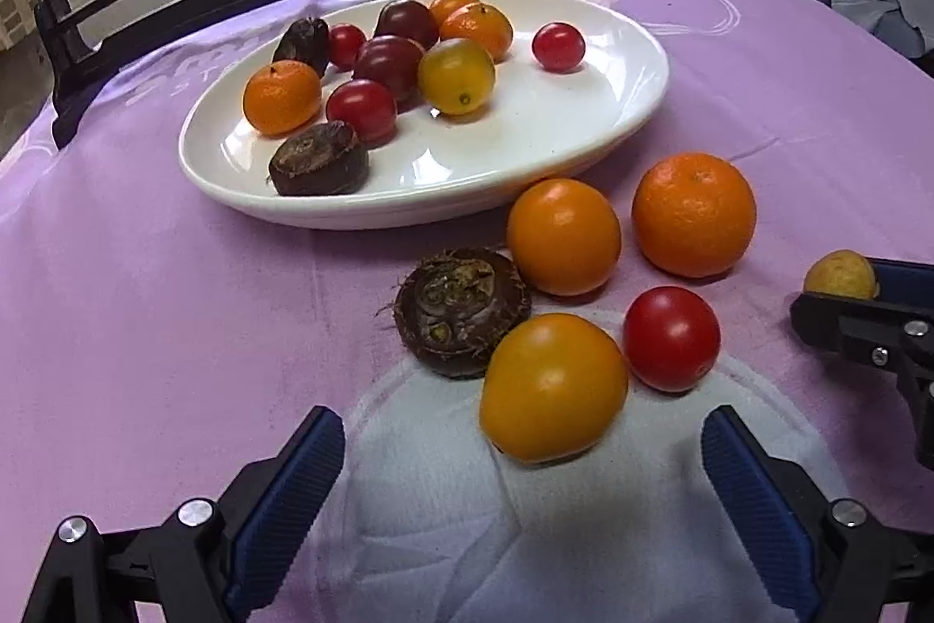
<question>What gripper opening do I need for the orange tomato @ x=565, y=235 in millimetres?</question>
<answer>36mm.</answer>
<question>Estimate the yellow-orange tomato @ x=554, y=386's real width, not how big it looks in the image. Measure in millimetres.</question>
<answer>35mm.</answer>
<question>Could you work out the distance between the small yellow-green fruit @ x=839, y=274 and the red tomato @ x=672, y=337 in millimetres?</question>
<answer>63mm.</answer>
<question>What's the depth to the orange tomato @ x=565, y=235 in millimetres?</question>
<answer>148mm.</answer>
